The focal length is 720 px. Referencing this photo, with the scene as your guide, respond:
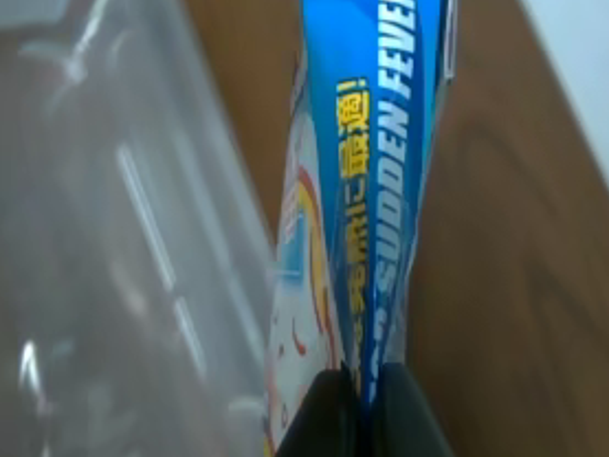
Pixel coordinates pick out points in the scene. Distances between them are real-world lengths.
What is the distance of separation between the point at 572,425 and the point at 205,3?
0.34 meters

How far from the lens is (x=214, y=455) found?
0.35 m

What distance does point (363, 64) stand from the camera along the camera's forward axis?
3.71 inches

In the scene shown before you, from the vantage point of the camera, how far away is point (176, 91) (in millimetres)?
303

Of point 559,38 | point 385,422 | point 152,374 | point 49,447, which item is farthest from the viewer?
point 559,38

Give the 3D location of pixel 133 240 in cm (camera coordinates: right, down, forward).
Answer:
(-8.1, 0.5, 35.0)

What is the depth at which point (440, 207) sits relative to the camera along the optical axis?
43.7 centimetres

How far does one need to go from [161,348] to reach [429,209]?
7.09 inches

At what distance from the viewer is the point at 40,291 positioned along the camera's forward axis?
1.079ft

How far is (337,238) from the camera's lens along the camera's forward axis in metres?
0.09

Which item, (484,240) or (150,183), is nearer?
(150,183)

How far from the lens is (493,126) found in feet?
1.54

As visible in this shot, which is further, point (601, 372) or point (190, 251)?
point (601, 372)

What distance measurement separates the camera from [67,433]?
1.058 feet

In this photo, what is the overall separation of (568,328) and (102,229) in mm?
299

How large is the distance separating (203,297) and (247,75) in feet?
0.42

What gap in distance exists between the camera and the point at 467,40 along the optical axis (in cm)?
47.5

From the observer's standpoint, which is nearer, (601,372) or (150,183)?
(150,183)

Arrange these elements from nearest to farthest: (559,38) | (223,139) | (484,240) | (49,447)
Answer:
(223,139) < (49,447) < (484,240) < (559,38)

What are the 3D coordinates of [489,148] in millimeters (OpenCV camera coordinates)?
(123, -54, 464)

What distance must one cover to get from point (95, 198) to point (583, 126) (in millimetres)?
347

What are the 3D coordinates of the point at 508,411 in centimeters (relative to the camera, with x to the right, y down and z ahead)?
(12.3, 10.9, 42.8)

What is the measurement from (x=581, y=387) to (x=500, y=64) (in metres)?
0.22
